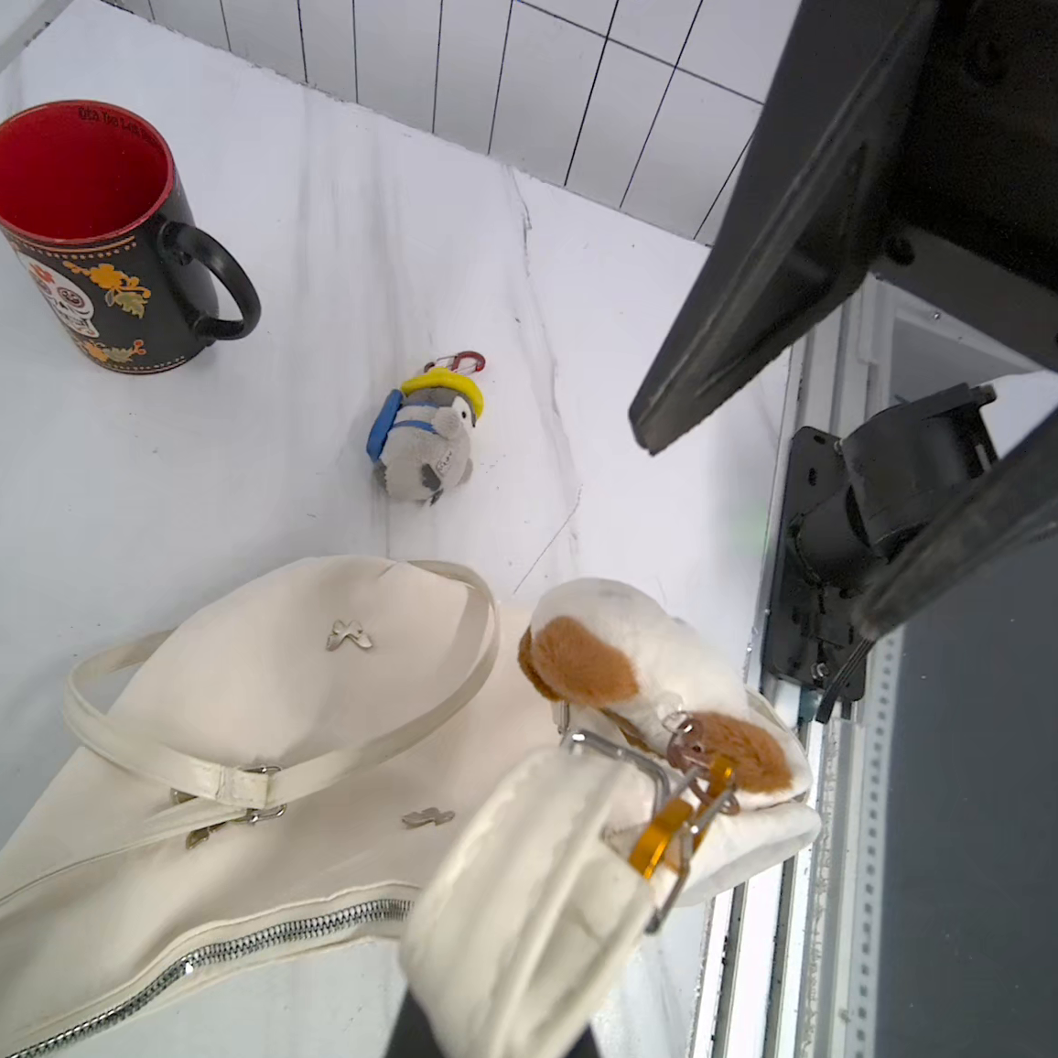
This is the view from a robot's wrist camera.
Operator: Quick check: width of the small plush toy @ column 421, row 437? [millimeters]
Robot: 62 millimetres
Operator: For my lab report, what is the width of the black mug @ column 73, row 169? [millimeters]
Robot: 96 millimetres
